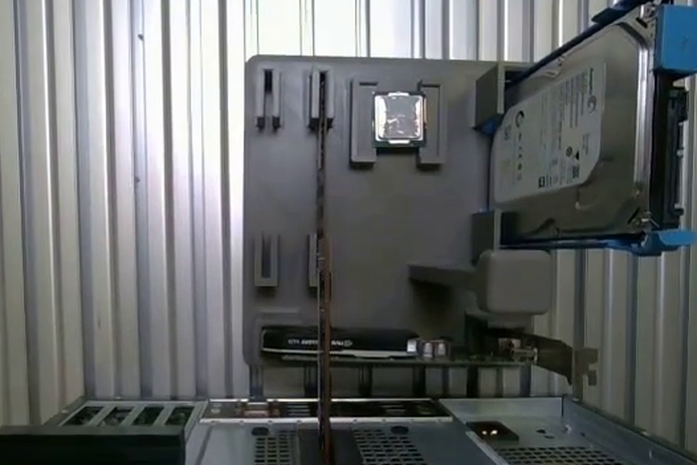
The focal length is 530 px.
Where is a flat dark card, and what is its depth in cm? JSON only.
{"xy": [379, 343], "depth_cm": 29.7}
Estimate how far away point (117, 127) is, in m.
0.360
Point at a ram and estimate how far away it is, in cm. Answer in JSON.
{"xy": [322, 187], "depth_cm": 35.2}
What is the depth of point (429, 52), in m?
0.363
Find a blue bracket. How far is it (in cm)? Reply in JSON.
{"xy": [673, 41], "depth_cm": 21.3}
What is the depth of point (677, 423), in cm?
38.5
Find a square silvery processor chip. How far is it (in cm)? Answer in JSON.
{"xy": [399, 117], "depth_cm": 34.8}
